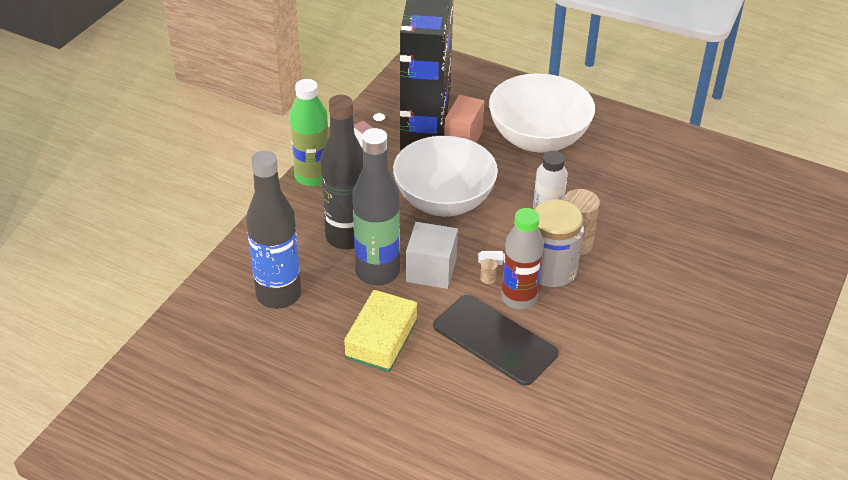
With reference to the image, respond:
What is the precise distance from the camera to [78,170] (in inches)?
119.99

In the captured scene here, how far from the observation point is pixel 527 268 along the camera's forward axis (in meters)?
1.470

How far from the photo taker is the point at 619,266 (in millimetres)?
1582

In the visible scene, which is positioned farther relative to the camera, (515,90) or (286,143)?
(286,143)

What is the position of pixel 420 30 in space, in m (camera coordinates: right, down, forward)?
(-0.005, -0.290, 1.610)

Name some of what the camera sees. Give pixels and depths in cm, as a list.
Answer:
- block (465,118): 171.4 cm
- box (425,68): 164.4 cm

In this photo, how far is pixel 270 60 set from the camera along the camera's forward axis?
3.097m

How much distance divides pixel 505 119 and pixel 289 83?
1511 mm

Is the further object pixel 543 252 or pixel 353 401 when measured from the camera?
pixel 543 252

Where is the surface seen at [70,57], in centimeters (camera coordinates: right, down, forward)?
(-103.7, -53.5, 341.0)

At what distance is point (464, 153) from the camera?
169.3 centimetres

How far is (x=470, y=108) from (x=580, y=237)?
32.7 centimetres

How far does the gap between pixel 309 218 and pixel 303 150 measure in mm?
97

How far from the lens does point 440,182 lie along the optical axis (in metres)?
1.695

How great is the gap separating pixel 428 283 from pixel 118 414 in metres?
0.431

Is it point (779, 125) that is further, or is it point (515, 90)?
point (779, 125)

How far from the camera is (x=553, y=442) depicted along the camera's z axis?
1371 mm

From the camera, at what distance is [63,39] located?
3433 mm
